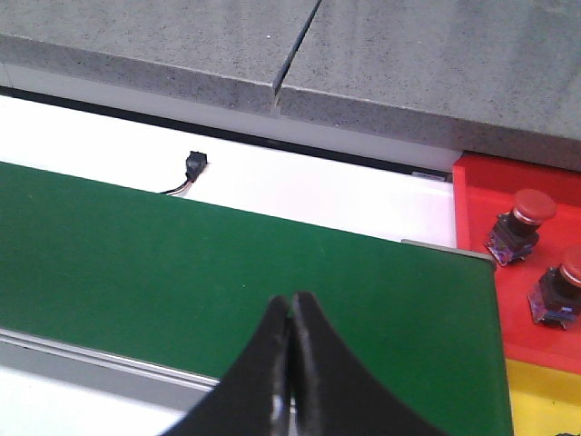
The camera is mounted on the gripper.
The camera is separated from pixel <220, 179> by 53 centimetres.
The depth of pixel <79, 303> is 32 centimetres.
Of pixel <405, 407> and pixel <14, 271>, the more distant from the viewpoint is pixel <14, 271>.
